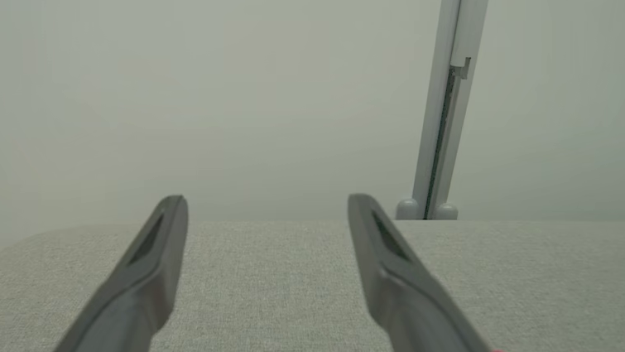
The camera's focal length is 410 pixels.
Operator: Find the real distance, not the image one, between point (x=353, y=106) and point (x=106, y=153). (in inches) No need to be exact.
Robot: 18 inches
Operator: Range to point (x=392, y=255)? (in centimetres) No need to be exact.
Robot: 9 centimetres
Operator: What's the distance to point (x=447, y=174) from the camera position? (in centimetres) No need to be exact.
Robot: 77 centimetres
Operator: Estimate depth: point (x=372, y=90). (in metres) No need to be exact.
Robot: 0.71 metres
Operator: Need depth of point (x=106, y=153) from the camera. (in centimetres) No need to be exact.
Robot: 73 centimetres
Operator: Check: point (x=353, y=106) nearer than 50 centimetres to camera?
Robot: No
